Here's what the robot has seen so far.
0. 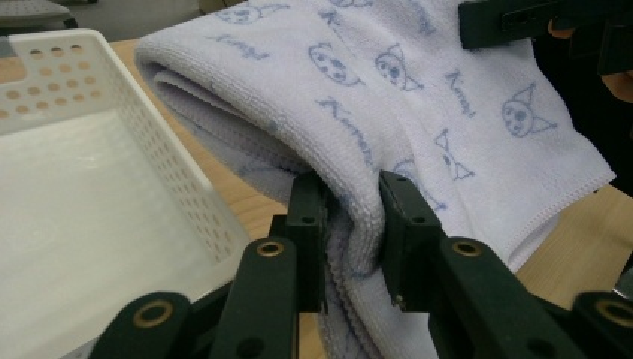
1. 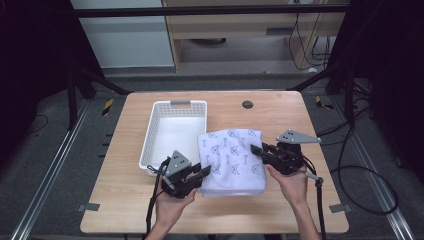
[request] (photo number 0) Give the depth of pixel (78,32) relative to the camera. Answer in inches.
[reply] ~11.6 inches
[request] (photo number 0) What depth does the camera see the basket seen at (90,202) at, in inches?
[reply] ~10.6 inches
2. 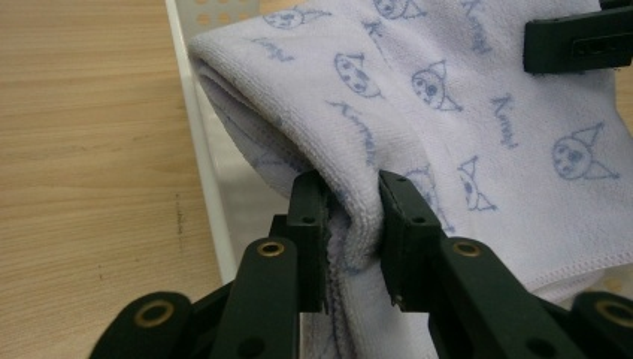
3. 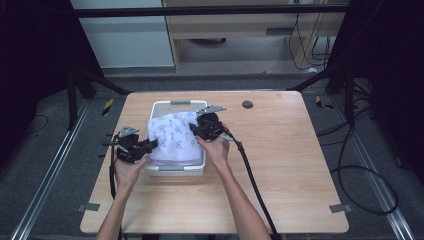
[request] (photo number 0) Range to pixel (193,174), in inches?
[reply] ~7.9 inches
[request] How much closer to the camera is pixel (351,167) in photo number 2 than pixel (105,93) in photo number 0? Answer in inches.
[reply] 9.7 inches
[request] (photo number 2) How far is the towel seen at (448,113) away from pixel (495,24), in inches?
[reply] ~2.0 inches
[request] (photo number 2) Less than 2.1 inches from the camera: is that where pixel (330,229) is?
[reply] nope
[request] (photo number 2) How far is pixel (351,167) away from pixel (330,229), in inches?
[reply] ~0.8 inches
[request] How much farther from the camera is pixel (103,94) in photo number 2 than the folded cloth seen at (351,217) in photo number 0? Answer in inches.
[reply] 6.3 inches
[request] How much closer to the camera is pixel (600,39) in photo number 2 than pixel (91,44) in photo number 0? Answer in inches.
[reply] 6.8 inches
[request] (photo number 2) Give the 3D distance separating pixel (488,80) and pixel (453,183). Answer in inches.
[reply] ~2.5 inches
